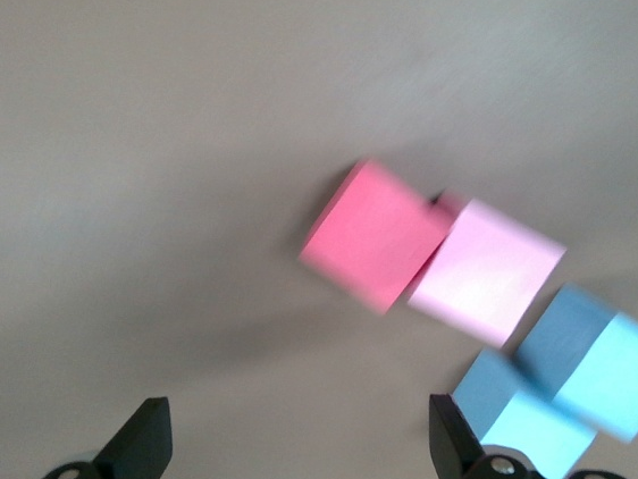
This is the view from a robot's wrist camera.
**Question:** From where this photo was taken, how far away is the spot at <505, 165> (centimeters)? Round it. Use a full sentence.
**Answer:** Measured from the camera, the spot at <505, 165> is 29 cm away.

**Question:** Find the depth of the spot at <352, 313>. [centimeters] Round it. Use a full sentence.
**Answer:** From the lens, the spot at <352, 313> is about 31 cm away.

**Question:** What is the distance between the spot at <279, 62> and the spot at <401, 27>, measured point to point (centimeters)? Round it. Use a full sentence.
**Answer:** A straight line from the spot at <279, 62> to the spot at <401, 27> would be 8 cm long.

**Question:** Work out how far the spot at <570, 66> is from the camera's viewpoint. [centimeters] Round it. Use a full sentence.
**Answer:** In this image, the depth of the spot at <570, 66> is roughly 27 cm.

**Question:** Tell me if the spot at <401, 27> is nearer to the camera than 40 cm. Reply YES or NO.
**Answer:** YES

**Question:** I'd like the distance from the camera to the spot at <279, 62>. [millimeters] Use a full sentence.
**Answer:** The spot at <279, 62> has a depth from the camera of 276 mm.

